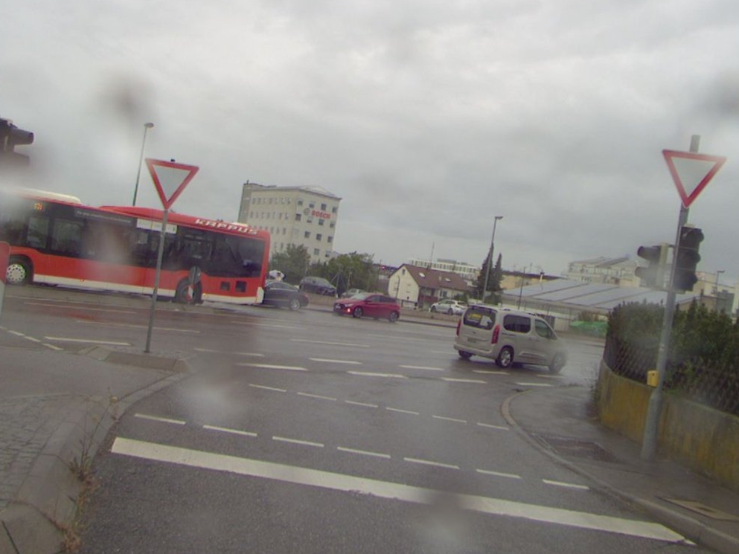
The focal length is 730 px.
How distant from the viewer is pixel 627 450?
35.3ft

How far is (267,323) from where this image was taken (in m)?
24.7

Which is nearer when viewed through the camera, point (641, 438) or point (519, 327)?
point (641, 438)

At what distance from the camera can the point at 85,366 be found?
996 centimetres

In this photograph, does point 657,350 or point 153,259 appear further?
point 153,259

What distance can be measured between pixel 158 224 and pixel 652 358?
18.5 meters

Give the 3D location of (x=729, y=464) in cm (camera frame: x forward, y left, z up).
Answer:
(883, -425, -214)

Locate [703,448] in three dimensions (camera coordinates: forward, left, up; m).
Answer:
(9.48, -4.25, -2.11)

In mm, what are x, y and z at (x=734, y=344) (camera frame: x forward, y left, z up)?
(9661, -4731, -849)

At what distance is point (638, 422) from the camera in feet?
38.0

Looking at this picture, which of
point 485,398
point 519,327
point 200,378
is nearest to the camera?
point 200,378

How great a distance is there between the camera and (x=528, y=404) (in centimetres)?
1482

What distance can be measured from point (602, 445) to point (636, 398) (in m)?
1.23

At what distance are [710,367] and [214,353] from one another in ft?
28.4

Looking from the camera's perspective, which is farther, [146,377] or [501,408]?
[501,408]

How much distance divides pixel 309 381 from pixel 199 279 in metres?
13.3

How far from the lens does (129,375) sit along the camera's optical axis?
1041 cm

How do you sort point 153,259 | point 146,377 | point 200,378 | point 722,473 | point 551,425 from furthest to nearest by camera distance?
point 153,259, point 551,425, point 200,378, point 146,377, point 722,473

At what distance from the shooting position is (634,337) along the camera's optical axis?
12.3 metres

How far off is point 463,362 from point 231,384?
43.2 feet

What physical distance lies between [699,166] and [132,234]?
63.6 feet

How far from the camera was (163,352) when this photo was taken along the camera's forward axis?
11.5 m

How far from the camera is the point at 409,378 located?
16.1 m
